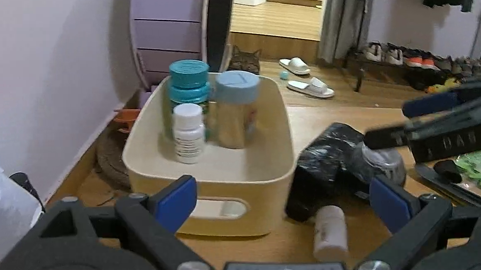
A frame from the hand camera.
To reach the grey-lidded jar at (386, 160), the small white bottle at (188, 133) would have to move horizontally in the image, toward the right.
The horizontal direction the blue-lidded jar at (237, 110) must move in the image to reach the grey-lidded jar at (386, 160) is right.
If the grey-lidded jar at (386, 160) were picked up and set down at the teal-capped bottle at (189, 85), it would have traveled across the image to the left.
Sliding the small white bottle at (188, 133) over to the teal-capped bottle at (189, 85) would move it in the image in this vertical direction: up.
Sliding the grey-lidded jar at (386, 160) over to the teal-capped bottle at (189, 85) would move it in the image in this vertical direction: up.
